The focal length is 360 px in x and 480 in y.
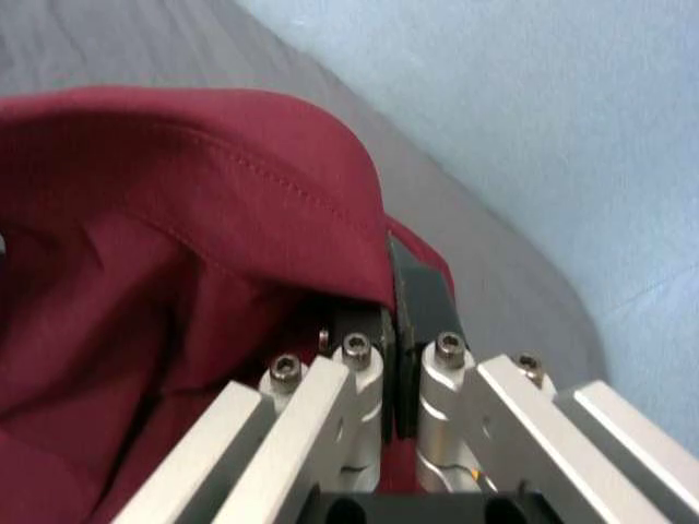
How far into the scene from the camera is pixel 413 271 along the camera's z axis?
11.8 centimetres

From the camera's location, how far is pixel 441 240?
40.1cm

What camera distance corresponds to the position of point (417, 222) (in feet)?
1.314

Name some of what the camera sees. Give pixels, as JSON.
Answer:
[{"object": "red garment", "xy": [186, 218]}]

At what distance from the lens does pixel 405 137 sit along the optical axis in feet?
1.422

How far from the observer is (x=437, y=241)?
1.307 feet

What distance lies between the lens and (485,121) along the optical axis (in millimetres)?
383

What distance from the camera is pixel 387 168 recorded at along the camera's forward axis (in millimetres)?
417
